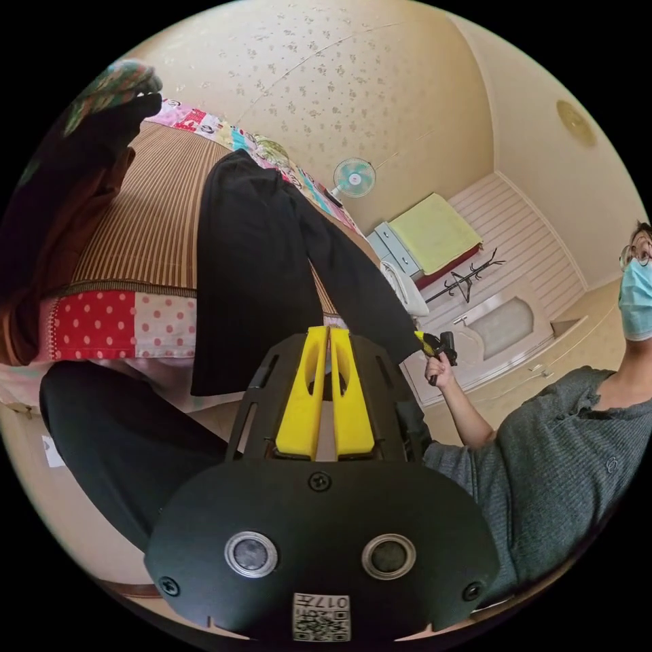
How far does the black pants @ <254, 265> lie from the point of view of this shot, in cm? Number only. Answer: 36.1
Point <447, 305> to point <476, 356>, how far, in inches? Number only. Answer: 33.5
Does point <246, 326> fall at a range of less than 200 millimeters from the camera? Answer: No.
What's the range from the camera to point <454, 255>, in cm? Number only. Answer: 216.3
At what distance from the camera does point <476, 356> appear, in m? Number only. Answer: 2.222
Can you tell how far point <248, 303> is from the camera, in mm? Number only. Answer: 313
